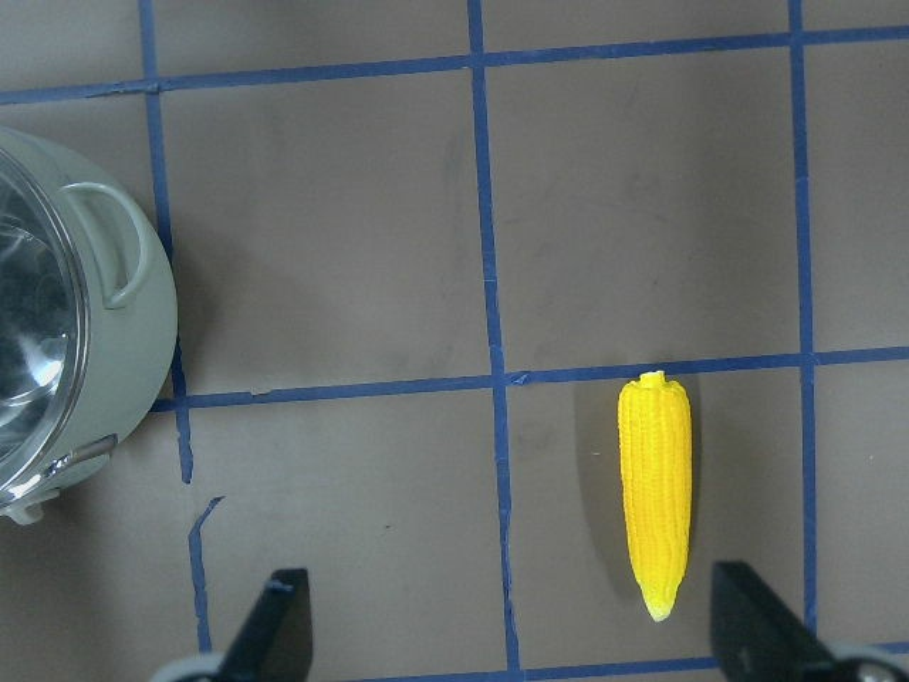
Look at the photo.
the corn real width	5 cm
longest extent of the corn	19 cm
